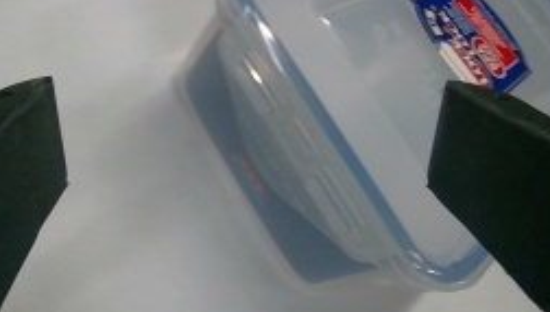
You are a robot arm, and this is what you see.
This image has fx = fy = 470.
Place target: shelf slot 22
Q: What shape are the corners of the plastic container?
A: The corners are rounded.
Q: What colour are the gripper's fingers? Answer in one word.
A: Black
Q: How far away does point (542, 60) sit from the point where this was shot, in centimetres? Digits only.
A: 21.9
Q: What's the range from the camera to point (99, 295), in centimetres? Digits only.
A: 15.2
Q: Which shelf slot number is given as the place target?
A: Shelf slot 22
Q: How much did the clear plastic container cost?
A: Can't tell from the photo.
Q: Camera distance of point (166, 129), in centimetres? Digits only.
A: 18.9
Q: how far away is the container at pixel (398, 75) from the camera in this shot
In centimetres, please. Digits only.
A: 17.0
